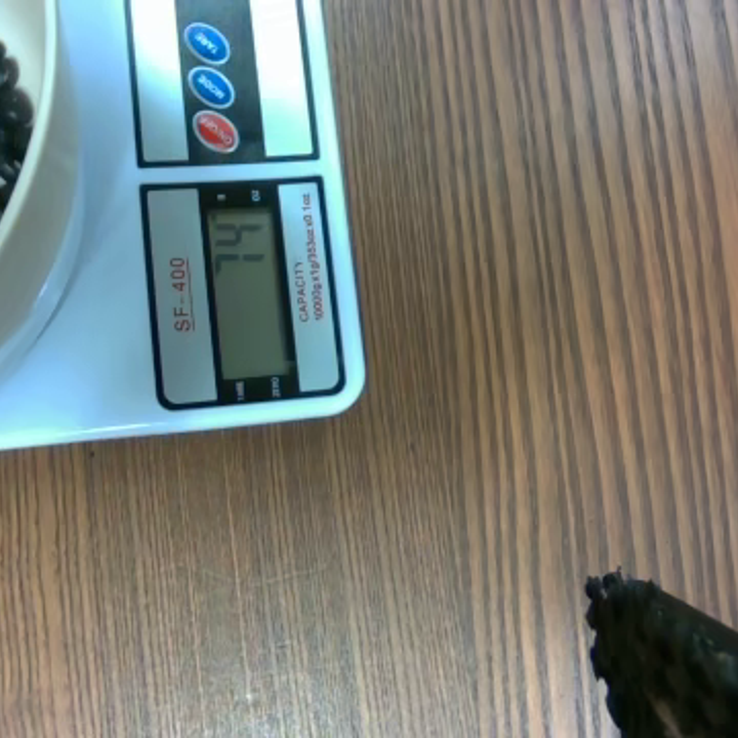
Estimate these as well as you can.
The horizontal offset in the image from the tool tip to the scale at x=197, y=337 is 0.031 meters left.
Projected onto the approach axis, the distance from the fingertips to the scale comes to 0.112 meters.
